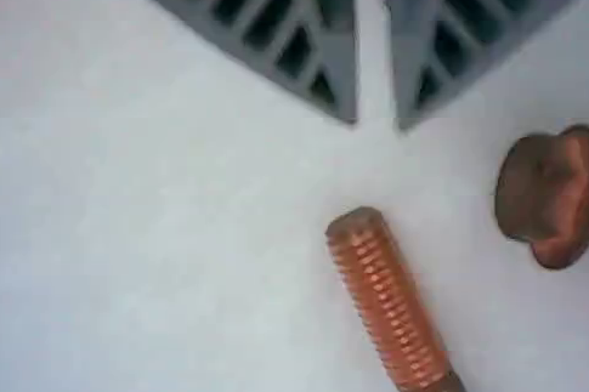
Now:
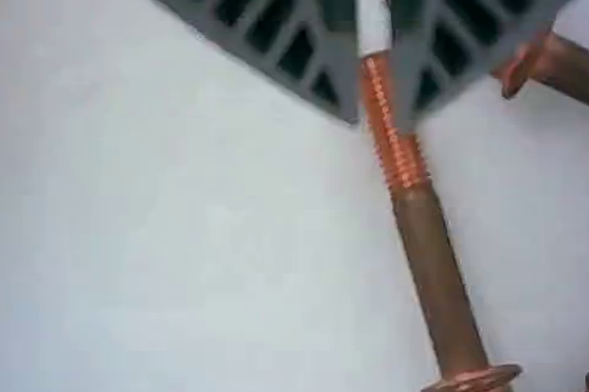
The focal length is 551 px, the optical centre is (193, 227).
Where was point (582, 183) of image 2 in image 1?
out of view
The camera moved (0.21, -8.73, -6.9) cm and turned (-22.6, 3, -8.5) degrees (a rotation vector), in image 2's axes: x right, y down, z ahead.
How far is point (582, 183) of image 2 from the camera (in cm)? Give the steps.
Match in image 1: out of view, so can't triangulate
Depth by eye ≈ 23.7 cm
